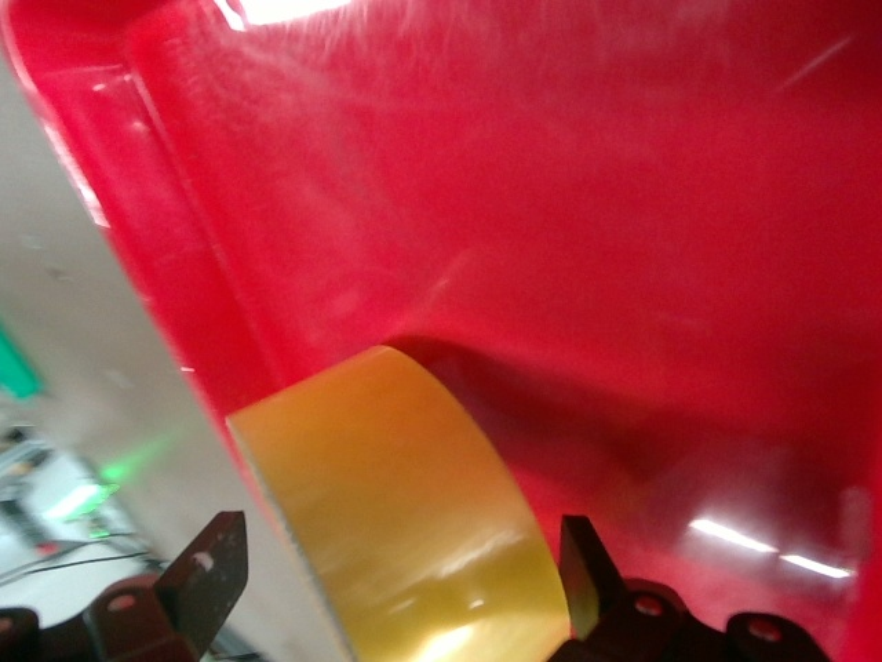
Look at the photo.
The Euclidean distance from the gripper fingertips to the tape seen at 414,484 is 4 cm.
